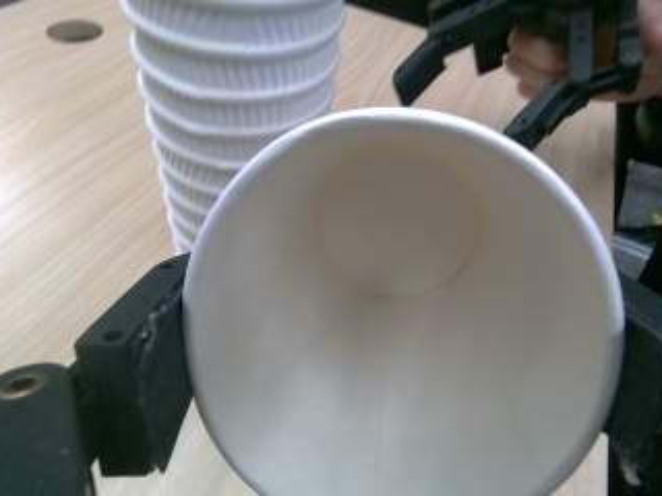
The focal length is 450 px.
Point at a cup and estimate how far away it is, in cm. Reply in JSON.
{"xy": [400, 311], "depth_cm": 12.8}
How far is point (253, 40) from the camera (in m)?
0.139
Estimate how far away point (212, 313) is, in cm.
8.2
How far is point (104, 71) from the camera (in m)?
0.395
